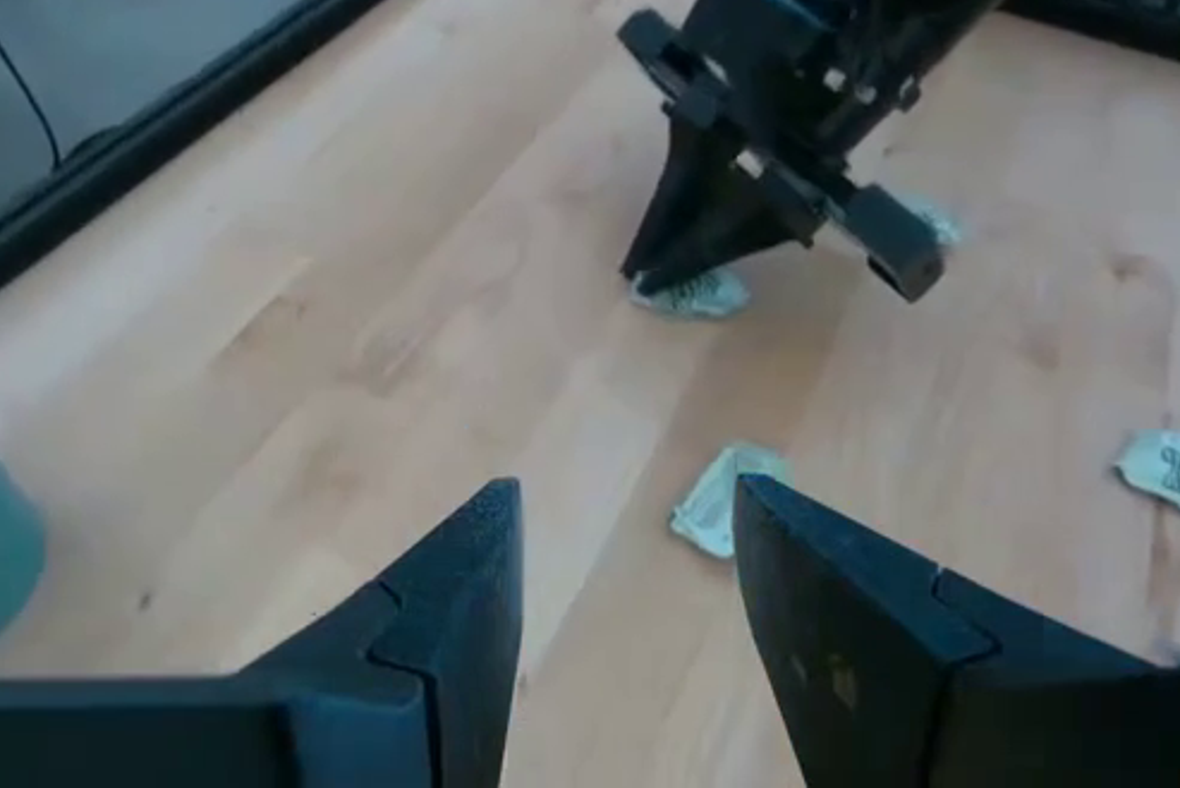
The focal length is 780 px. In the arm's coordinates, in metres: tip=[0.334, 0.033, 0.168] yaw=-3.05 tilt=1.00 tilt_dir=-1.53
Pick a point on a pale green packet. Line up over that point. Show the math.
Pale green packet: pixel (1171, 465)
Going straight down, the gripper lands at: (546, 748)
Offset right in the image: about 0.252 m
Offset up in the image: about 0.104 m
Image right, in the arm's axes = (cos(yaw), sin(yaw)) = (cos(-3.05), sin(-3.05)) = (-0.996, -0.091)
Image up, in the arm's axes = (-sin(yaw), cos(yaw)) = (0.091, -0.996)
Move = offset right * image right + offset up * image up = 0.252 * (-0.996, -0.091) + 0.104 * (0.091, -0.996) = (-0.242, -0.127) m
Goal = tip + move = (0.334, 0.033) + (-0.242, -0.127) = (0.092, -0.094) m
Distance to move = sqrt((-0.242)^2 + (-0.127)^2) = 0.273 m
Already lined up (within 0.02 m)? 0.273 >= 0.02, so no
